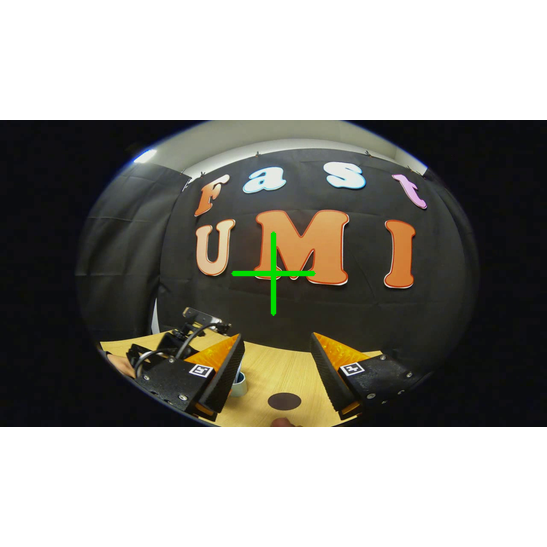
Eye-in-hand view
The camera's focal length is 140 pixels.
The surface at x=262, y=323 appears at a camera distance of 58.4 centimeters.
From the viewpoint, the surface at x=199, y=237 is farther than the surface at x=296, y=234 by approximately 21.5 centimeters.
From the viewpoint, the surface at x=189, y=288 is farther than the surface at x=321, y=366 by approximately 67.5 centimeters.
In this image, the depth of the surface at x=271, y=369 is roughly 42.4 centimeters.
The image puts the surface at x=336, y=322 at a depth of 46.5 centimeters.
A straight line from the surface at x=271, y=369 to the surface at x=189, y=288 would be 73.0 centimeters long.
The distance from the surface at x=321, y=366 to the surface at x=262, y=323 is 52.2 centimeters.
